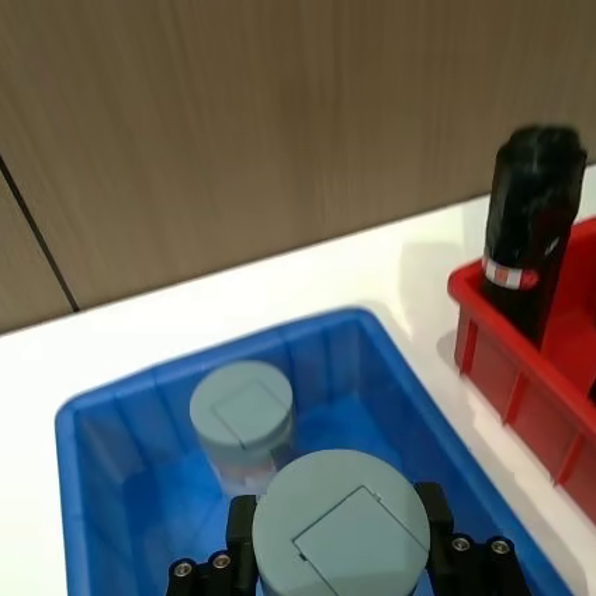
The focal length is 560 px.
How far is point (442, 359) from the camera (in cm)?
38.2
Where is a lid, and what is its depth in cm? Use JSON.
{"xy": [342, 533], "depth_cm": 15.7}
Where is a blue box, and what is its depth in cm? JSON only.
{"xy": [145, 505], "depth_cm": 30.7}
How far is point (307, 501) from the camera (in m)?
0.162
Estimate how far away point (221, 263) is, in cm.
46.8
